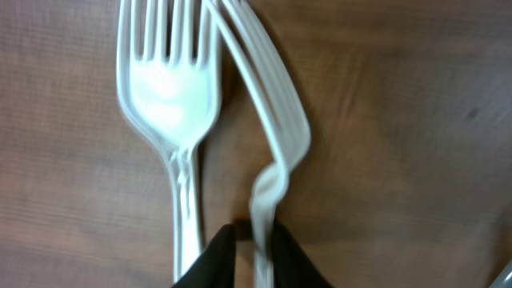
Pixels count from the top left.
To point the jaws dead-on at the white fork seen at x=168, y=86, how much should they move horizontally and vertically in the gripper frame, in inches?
1.0 inches left / 2.1 inches up.
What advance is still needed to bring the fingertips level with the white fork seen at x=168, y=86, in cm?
0.6 centimetres.
